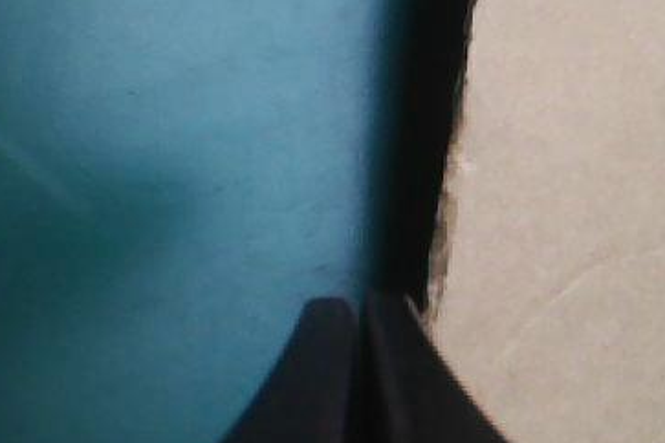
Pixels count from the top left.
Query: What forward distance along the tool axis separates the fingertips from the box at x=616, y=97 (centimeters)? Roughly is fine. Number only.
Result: 9
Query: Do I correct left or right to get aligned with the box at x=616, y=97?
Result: right
